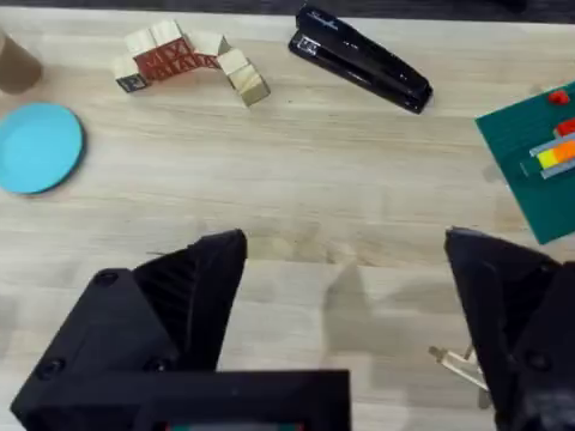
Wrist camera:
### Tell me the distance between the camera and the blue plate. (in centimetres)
52.4

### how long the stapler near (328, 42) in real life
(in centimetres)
16.8

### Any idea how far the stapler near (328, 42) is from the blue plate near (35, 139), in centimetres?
36.9

